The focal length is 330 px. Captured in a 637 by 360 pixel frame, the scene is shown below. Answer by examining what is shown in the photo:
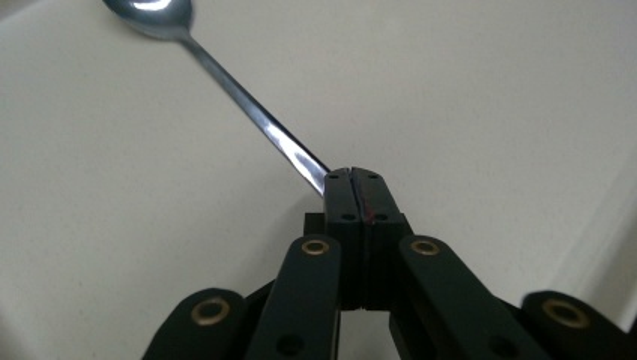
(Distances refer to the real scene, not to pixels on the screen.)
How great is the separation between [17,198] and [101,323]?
0.199 feet

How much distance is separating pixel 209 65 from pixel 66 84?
0.062 m

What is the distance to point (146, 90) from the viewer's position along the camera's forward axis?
0.140 meters

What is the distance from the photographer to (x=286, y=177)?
0.407 ft

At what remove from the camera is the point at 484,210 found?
0.120m

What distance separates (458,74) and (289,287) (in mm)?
127

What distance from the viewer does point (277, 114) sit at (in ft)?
0.443

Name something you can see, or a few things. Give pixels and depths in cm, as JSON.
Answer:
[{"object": "handle", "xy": [263, 125], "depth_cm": 13.3}]

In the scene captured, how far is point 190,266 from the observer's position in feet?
0.364

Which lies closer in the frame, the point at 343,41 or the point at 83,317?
the point at 83,317

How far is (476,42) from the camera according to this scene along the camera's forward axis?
5.98 inches

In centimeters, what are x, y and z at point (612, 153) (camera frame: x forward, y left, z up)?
(13.1, -11.8, 1.1)

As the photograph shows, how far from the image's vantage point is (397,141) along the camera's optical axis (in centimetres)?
13.1

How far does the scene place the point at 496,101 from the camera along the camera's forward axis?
139mm

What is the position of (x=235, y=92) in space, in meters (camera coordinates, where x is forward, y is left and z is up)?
(0.139, 0.036, 0.038)

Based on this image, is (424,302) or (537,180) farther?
(537,180)

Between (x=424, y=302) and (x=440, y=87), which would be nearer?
(x=424, y=302)

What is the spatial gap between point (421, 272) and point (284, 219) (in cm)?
6.3
